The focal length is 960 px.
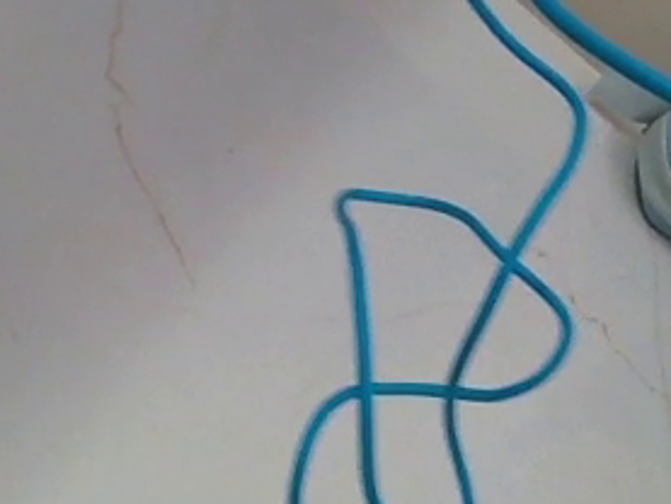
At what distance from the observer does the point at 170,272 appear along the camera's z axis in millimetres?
302

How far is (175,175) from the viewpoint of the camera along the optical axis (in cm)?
32.7

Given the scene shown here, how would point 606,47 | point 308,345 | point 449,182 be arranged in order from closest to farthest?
point 308,345, point 449,182, point 606,47

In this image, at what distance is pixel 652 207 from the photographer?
46.8cm

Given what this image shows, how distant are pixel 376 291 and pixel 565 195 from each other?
0.148 metres

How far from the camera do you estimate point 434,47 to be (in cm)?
46.3

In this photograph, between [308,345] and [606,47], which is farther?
[606,47]

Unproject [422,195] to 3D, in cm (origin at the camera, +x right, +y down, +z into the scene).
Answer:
(3.6, -2.4, 39.3)

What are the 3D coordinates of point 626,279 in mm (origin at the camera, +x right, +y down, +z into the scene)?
(134, 13, 434)

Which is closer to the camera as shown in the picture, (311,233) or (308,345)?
(308,345)

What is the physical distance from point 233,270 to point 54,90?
0.085 metres

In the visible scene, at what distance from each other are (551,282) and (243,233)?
5.80 inches

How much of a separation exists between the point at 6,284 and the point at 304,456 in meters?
0.099

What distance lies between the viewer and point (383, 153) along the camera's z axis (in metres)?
0.394

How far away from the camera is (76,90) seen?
0.324m

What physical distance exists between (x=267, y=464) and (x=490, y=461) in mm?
87

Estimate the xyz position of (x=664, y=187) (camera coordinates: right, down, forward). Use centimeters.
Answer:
(16.2, -3.2, 46.0)

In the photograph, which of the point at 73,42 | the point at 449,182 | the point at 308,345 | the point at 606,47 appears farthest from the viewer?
the point at 606,47

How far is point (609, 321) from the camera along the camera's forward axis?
1.346 ft

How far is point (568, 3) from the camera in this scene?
23.74 inches

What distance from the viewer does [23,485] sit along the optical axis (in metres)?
0.240

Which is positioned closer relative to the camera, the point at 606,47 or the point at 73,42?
the point at 73,42

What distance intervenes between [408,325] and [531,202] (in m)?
0.119
